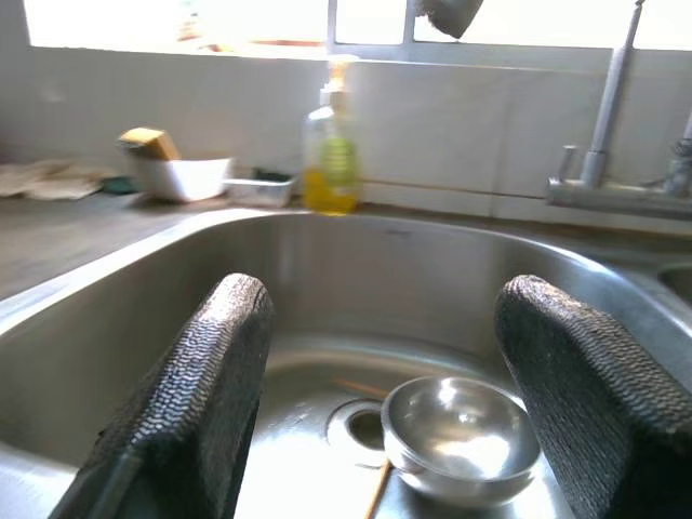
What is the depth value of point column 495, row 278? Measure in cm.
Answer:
51.9 centimeters
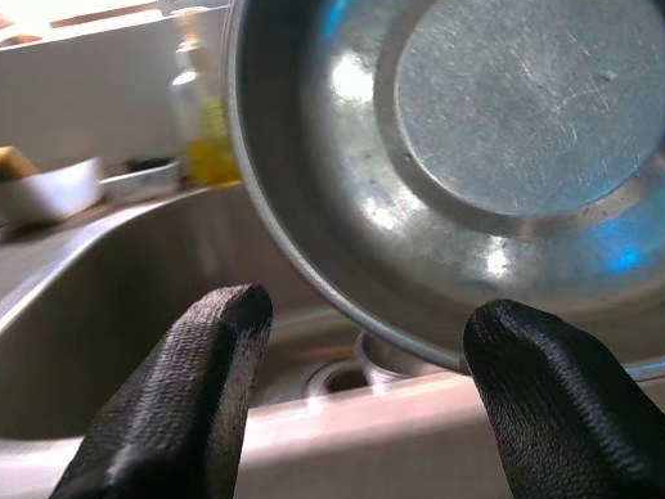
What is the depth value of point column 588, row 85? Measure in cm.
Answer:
15.1 centimeters
